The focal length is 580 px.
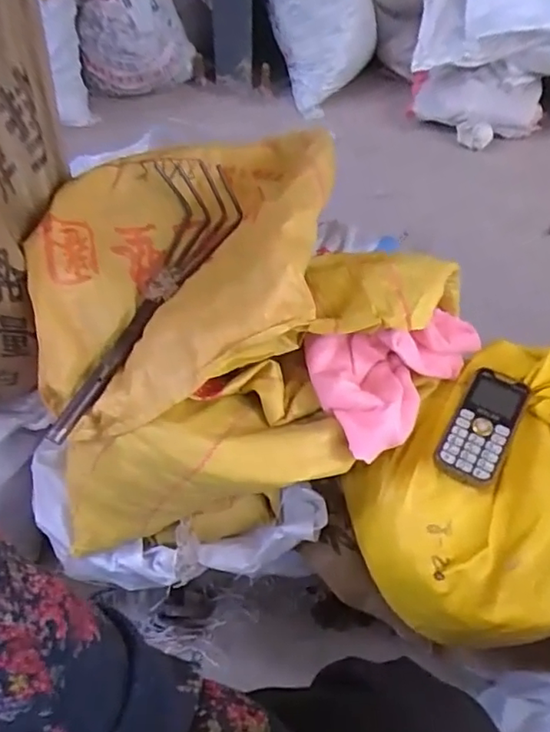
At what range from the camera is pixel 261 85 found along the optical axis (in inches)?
72.59

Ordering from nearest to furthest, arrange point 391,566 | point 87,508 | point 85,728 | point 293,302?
point 85,728 < point 293,302 < point 391,566 < point 87,508

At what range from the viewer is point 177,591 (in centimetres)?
88.3

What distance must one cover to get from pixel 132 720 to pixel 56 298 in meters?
0.362

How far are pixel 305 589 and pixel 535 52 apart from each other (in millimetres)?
1697

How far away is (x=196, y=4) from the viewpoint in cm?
158.6

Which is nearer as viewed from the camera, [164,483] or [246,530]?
[164,483]

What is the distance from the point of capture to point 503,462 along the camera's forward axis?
545 mm

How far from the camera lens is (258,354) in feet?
1.811

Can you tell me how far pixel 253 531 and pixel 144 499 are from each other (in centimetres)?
15.6

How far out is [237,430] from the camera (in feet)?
1.806

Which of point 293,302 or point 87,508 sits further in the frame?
point 87,508

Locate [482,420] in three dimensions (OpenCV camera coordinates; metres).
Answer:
(0.201, 0.053, 0.562)

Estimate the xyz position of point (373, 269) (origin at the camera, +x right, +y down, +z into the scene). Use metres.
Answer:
(0.099, -0.097, 0.582)

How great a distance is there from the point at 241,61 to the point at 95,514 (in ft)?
5.168

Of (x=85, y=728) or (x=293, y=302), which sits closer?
(x=85, y=728)

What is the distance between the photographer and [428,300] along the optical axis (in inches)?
20.43

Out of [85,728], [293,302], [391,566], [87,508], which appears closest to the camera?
[85,728]

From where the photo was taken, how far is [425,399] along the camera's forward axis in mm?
602

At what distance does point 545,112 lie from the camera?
1921 millimetres

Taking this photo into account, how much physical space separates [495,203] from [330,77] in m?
0.669

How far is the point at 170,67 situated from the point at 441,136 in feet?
2.710

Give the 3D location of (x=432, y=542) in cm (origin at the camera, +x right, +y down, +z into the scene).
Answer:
(14.3, 16.1, 52.9)
